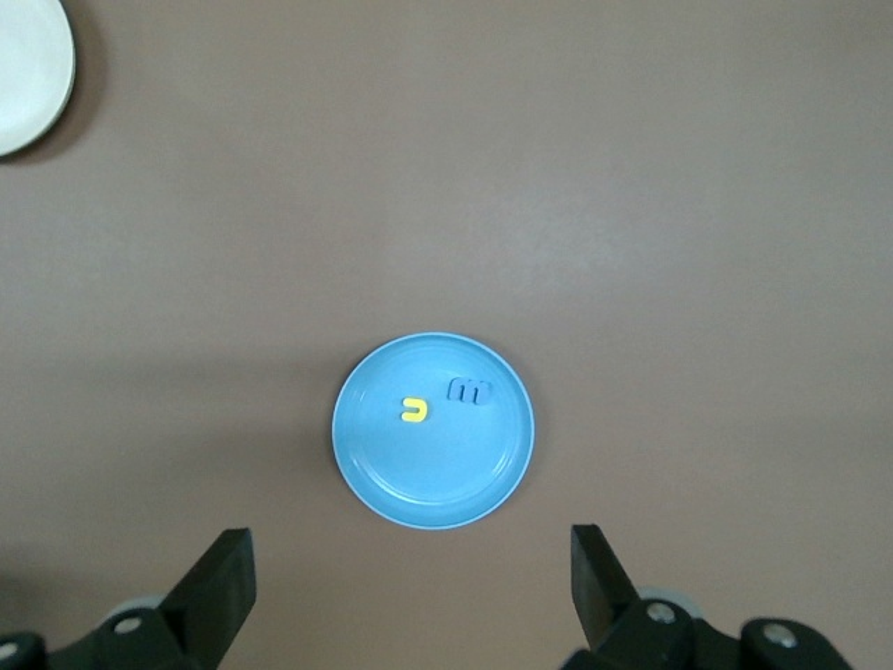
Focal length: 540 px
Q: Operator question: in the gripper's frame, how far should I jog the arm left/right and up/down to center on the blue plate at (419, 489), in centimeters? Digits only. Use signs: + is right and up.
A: [-1.7, -14.0]
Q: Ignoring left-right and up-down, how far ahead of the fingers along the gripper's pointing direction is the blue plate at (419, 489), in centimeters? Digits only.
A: 37.5
